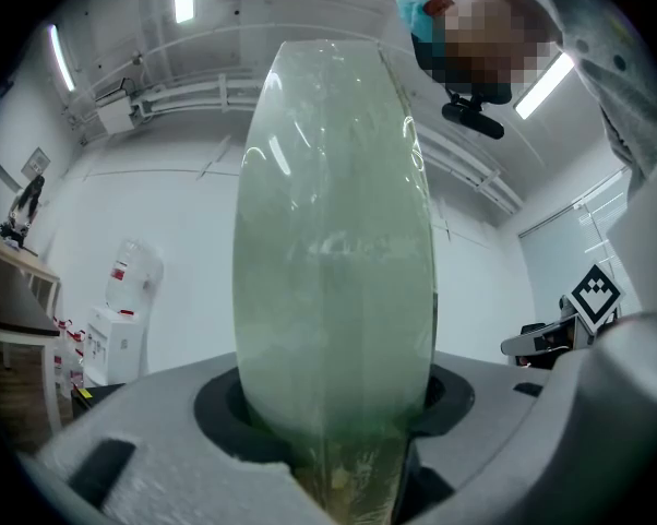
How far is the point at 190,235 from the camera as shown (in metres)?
0.993

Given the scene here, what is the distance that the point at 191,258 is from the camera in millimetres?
946

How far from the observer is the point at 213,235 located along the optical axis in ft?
3.386

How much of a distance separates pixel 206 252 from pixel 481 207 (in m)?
3.664

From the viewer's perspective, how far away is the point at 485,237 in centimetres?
177.4

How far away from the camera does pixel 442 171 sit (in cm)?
157.0

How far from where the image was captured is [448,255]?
1.431m

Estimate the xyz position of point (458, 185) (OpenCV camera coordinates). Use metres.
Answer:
(1.886, -1.137, 1.872)

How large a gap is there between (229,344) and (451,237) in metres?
2.199

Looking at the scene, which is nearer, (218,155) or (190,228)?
(190,228)

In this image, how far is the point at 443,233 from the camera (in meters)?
1.535

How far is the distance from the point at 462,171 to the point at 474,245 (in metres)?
0.904

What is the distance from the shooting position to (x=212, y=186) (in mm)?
1165

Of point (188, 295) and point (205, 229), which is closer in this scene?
point (188, 295)

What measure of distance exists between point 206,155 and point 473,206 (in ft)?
11.596

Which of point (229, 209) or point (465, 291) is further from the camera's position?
point (465, 291)

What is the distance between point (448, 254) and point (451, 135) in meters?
1.581

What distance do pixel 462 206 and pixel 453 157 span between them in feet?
2.590

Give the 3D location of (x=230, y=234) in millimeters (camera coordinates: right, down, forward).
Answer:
(-689, -200, 1064)

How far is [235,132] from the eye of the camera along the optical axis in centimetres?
145.7

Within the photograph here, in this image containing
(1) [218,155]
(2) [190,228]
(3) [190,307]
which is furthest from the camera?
(1) [218,155]

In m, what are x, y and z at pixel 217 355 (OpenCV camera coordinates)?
(-0.655, 0.544, 0.795)

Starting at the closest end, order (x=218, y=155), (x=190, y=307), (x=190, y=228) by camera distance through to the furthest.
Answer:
1. (x=190, y=307)
2. (x=190, y=228)
3. (x=218, y=155)
